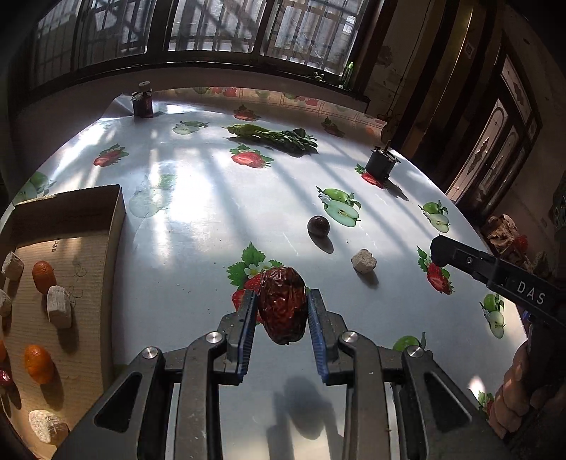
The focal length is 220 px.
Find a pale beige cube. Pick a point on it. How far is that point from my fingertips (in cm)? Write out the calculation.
Where the fingertips would meet: pixel (281, 295), depth ≈ 13.1 cm
Pale beige cube: pixel (363, 261), depth ≈ 23.2 cm
Forward = object depth - fingertip depth = 23.2 - 13.1 = 10.1 cm
Right of the fingertips ≈ 9.2 cm
Down from the fingertips ≈ -0.9 cm
Total distance = √(forward² + right² + down²) = √(10.1² + 9.2² + (-0.9)²) = 13.7 cm
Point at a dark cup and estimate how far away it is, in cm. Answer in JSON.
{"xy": [380, 166], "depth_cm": 42.7}
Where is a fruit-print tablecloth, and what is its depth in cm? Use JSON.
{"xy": [198, 212], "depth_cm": 24.2}
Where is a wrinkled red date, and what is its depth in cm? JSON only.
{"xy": [282, 309], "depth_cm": 10.9}
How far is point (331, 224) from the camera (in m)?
0.287
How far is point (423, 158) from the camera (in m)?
1.162
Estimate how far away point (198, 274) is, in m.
0.191
